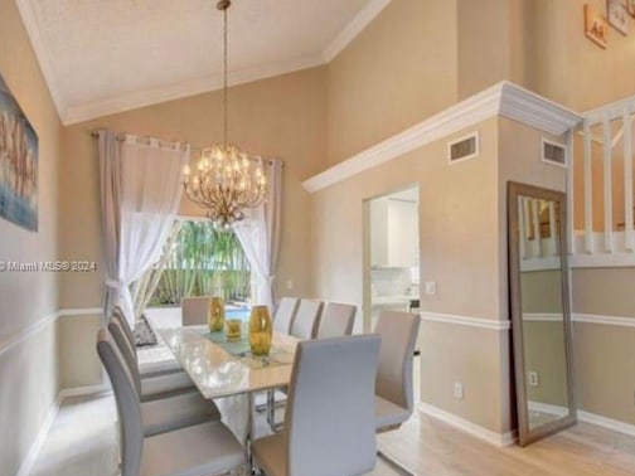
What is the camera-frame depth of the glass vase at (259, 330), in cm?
236.7
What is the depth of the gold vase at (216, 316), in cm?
322.7
